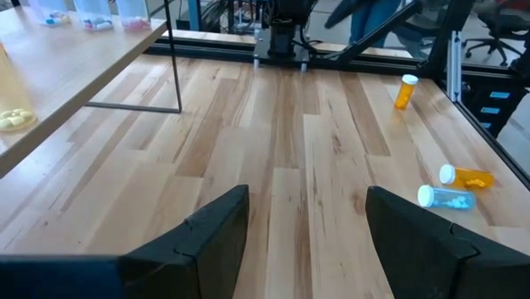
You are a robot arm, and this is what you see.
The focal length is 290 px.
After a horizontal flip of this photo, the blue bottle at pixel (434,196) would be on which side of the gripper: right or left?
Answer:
left
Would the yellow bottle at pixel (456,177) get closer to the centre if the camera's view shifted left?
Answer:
no
